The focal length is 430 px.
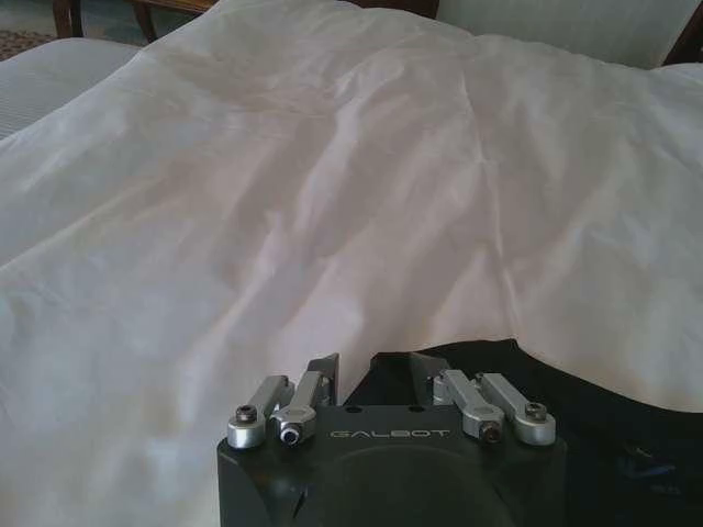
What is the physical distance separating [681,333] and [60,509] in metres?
0.435

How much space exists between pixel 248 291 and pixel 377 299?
3.68 inches

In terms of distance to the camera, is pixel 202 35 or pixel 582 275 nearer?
pixel 582 275

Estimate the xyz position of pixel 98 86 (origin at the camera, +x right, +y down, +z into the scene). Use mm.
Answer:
(-284, -204, 480)

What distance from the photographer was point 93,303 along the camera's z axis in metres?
0.278

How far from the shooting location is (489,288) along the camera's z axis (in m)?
0.345

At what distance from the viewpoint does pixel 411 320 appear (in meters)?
0.309

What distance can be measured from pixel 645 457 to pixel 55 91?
105.6 centimetres

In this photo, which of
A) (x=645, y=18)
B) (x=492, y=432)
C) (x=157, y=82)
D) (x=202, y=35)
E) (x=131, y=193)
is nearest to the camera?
(x=492, y=432)

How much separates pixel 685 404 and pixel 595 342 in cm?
6.7

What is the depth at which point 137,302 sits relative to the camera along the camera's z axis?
0.287 meters

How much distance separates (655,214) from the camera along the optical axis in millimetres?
492

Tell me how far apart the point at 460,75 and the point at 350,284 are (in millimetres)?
558

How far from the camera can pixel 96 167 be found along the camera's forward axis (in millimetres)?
369

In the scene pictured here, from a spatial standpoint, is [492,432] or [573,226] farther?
[573,226]

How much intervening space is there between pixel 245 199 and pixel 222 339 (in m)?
0.152

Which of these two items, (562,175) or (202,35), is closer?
(562,175)

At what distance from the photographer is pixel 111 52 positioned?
40.28 inches

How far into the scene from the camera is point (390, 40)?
2.663 ft

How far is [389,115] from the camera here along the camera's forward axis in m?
0.562

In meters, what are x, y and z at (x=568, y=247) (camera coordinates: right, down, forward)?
(0.207, -0.020, 0.414)

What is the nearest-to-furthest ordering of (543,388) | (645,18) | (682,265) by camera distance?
(543,388) → (682,265) → (645,18)

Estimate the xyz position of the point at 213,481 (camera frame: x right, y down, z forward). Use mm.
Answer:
(-69, 105, 213)
